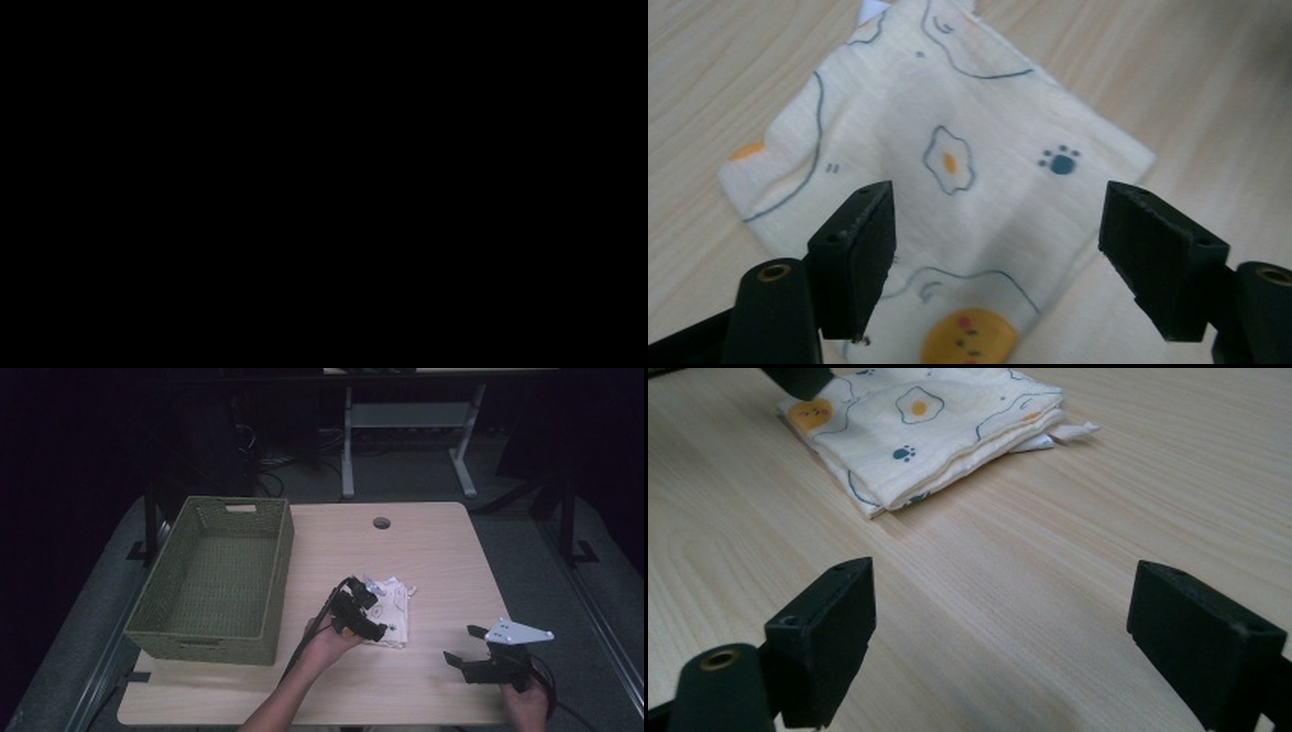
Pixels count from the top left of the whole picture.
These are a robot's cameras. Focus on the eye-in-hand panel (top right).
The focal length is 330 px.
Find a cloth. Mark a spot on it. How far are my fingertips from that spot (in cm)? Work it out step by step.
Where the fingertips would meet: at (1000, 201), depth ~ 11.2 cm
Cloth: at (952, 152), depth ~ 16.3 cm
Ahead = object depth - fingertip depth = 16.3 - 11.2 = 5.1 cm
Right of the fingertips ~ -1.9 cm
Down from the fingertips ~ -2.1 cm
Straight-line distance = sqrt(ahead**2 + right**2 + down**2) = sqrt(5.1**2 + (-1.9)**2 + (-2.1)**2) = 5.8 cm
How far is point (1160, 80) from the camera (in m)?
0.18
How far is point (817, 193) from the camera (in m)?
0.16
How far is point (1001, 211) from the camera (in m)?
0.15
